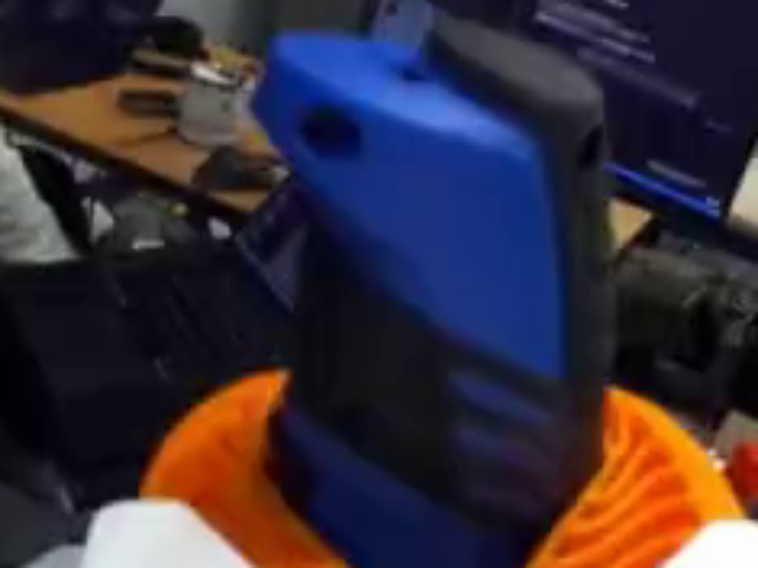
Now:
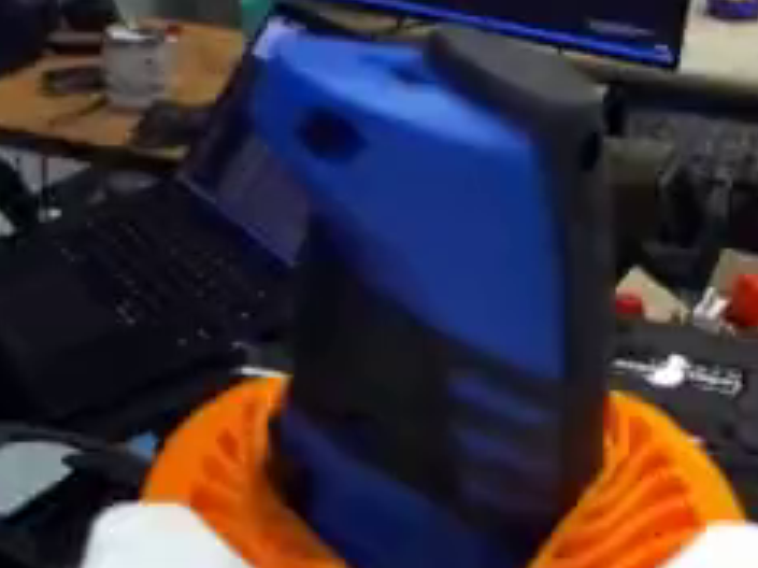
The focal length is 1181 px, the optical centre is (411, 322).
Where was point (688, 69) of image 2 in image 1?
[735, 215]
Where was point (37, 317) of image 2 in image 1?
[78, 352]
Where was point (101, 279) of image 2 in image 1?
[145, 326]
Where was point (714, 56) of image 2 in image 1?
out of view
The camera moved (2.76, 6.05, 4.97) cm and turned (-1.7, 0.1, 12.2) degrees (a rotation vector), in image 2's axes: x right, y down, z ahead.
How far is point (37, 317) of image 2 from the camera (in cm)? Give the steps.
Match in image 1: (78, 352)
Lens distortion: small
With the camera's turn undone = (78, 352) rotated by (1.7, -0.1, -12.2) degrees = (86, 387)
Disparity in y = 387 − 317 = 70 px
Pixels from centre = 387 − 322 = 65 px
Depth = (focal length × move down − pixels from centre × move ahead) / disparity = (1181 × 6.05 − 65 × 4.97) / 70 = (7145.05 − 323.05) / 70 = 6822 / 70 = 97.5 cm
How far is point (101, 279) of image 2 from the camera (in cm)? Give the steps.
Match in image 1: (145, 326)
Lens distortion: small
With the camera's turn undone = (145, 326) rotated by (1.7, -0.1, -12.2) degrees = (146, 348)
Disparity in y = 348 − 279 = 69 px
Pixels from centre = 348 − 322 = 26 px
Depth = (focal length × move down − pixels from centre × move ahead) / disparity = (1181 × 6.05 − 26 × 4.97) / 69 = (7145.05 − 129.22) / 69 = 7015.83 / 69 = 101.7 cm
